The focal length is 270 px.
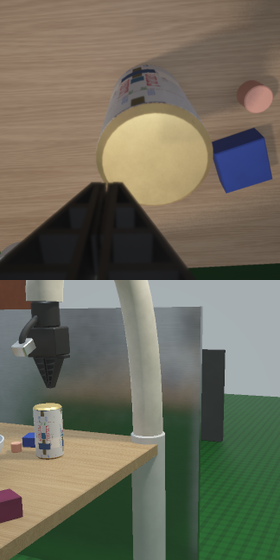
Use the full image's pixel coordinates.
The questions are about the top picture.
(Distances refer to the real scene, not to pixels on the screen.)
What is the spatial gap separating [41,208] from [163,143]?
0.741ft

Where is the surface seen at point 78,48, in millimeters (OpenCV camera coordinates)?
(-54, -81, 237)

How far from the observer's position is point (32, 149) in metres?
0.28

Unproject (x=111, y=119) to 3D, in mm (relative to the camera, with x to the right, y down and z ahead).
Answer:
(-15, -11, 143)

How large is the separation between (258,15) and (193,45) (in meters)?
0.06

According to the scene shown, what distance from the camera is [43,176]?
292mm

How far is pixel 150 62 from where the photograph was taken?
0.24 meters

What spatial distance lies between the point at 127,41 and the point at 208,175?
16.4cm

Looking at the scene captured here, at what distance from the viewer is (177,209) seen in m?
0.32

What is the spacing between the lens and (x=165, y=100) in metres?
0.14

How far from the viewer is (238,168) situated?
261 millimetres

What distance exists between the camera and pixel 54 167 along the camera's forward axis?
288mm

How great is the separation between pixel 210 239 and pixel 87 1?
298 mm

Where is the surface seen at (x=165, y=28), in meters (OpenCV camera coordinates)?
(0.022, -0.096, 0.231)

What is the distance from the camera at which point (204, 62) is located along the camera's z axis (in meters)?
0.24

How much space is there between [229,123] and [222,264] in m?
0.20

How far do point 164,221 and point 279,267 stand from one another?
20.07 inches

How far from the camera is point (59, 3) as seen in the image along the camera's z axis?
0.727 feet
